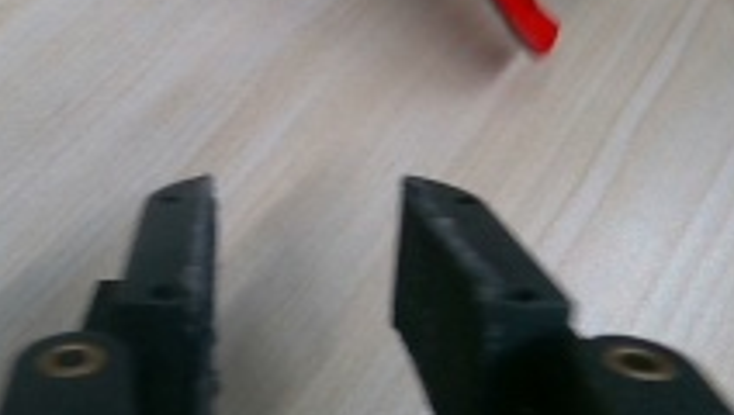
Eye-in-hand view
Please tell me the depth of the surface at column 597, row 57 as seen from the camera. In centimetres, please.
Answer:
17.7 centimetres
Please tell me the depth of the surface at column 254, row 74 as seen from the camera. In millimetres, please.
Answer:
149 millimetres
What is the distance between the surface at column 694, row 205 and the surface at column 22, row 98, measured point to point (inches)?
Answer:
5.5 inches
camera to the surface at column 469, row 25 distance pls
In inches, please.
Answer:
6.7 inches
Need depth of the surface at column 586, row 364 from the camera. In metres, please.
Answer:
0.073 metres
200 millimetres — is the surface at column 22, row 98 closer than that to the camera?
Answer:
yes
